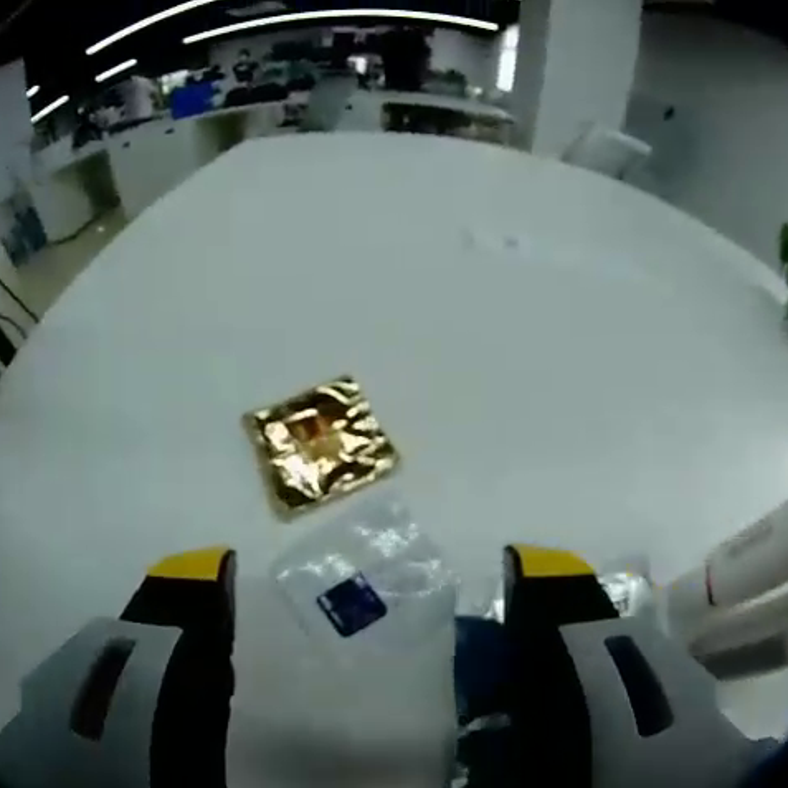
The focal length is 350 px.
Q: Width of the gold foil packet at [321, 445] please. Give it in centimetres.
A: About 6.2 centimetres
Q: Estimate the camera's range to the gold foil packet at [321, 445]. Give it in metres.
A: About 0.173 metres
